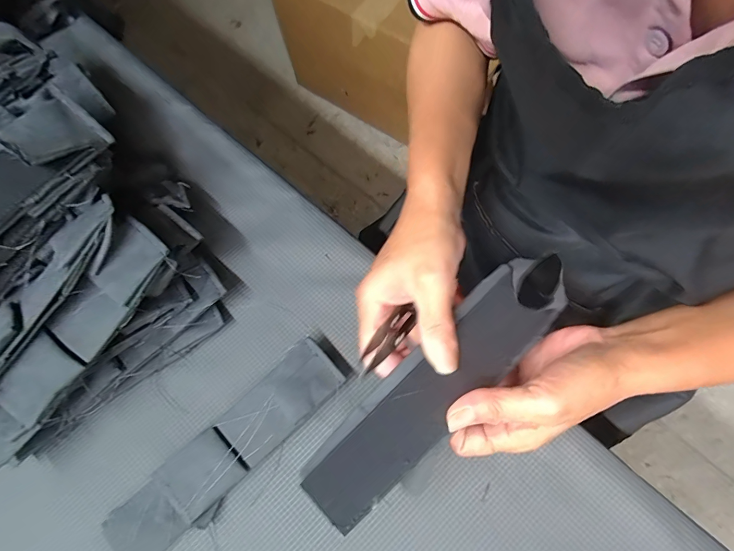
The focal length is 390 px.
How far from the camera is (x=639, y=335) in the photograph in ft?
0.725

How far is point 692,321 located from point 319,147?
1.274m

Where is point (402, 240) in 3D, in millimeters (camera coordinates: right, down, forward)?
(22, -21, 237)

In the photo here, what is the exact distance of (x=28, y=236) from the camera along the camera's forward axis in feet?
0.937

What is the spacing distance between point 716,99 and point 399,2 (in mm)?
1055

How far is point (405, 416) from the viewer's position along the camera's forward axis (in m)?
0.217

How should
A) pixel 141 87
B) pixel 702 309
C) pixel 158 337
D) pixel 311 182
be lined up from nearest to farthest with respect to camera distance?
pixel 702 309 → pixel 158 337 → pixel 141 87 → pixel 311 182

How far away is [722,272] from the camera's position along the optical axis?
215 mm

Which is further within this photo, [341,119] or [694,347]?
[341,119]

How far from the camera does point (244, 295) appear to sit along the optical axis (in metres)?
0.345

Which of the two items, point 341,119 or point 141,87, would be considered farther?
point 341,119

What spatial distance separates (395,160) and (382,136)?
0.097 m

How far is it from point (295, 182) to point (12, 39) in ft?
3.144

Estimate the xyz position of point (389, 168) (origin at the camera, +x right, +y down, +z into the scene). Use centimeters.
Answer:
(7.6, -35.1, 130.5)

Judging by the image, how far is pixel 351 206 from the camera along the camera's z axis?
1.284 metres

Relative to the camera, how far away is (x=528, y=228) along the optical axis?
0.326 meters

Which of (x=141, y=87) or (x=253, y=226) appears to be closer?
(x=253, y=226)

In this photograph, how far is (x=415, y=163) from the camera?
27.3cm

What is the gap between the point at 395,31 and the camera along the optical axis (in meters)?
1.030

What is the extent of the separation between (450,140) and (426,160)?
2.6cm

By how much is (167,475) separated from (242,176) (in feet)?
0.852

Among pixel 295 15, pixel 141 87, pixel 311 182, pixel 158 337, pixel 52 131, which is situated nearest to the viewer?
pixel 52 131

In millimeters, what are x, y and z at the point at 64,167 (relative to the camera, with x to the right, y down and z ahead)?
(-199, -71, 275)
